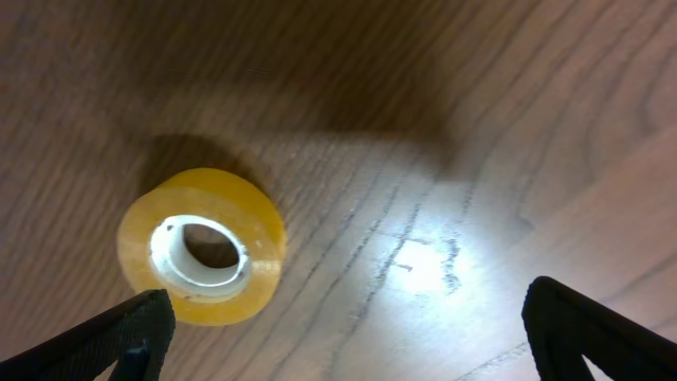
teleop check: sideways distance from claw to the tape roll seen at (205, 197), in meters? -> left 0.04 m
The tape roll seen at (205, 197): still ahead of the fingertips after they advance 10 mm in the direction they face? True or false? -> true
